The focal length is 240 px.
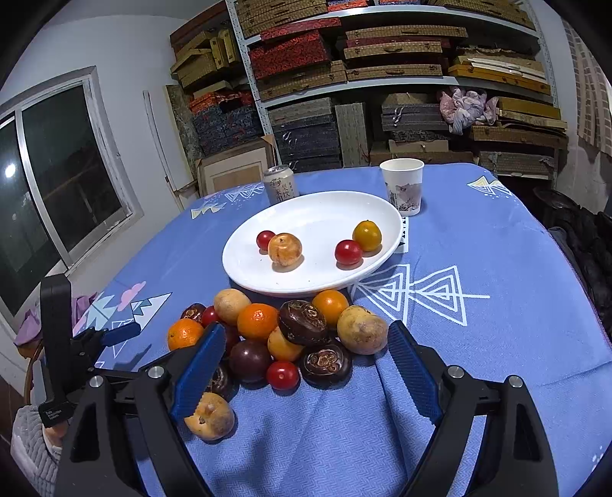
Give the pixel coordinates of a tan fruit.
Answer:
[210,417]

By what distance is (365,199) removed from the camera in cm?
37.2

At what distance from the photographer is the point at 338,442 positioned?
0.13 meters

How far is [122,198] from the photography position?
110.6 centimetres

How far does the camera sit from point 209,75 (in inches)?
45.91

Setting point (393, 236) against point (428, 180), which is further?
point (428, 180)

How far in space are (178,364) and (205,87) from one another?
200.6cm

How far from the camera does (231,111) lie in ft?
4.34

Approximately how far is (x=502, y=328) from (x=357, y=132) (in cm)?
132.1

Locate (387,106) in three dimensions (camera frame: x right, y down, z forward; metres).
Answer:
(0.437, -0.849, 1.038)

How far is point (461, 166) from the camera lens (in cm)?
47.1

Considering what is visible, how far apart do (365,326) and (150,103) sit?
1.78 m

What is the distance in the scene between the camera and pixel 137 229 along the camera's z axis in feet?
3.88

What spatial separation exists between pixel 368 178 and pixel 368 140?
3.049 ft

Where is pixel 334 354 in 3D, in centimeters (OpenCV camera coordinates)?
(2.1, 7.6, 17.9)

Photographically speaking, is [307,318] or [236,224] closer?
[307,318]

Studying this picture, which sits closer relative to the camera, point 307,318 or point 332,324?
point 307,318

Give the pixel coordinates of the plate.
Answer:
(318, 285)

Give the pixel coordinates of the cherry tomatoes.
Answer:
[283,375]

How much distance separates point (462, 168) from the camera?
0.46 m
